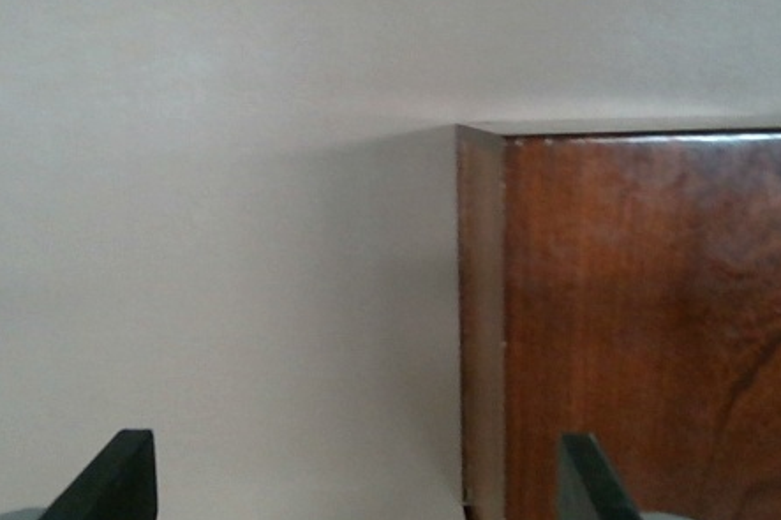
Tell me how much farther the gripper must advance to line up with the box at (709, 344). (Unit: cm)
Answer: ~21 cm
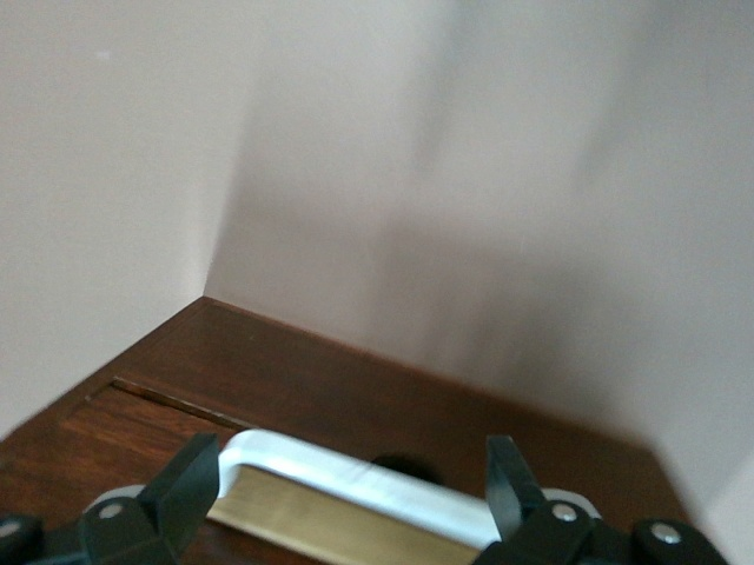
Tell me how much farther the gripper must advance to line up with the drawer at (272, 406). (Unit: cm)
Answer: ~8 cm
